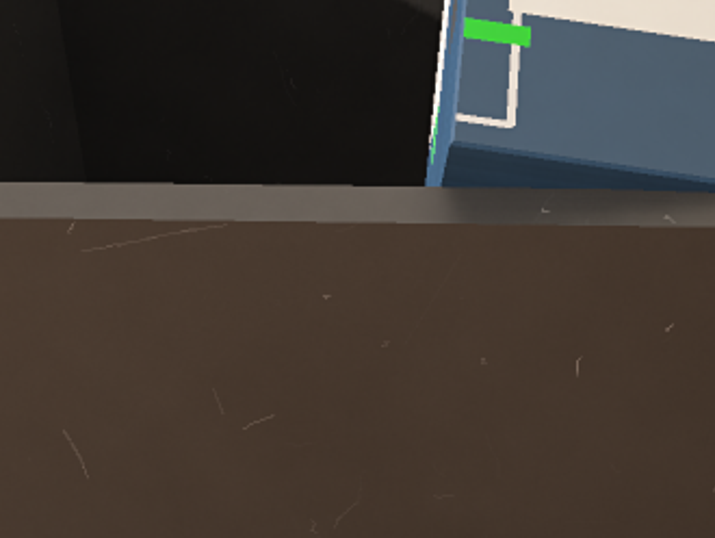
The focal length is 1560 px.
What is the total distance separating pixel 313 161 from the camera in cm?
61.1

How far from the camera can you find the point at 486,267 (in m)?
0.328

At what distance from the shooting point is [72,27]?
23.00 inches

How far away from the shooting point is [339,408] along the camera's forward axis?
1.163ft

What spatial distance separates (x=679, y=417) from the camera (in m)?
0.348

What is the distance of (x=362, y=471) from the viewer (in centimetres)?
36.5
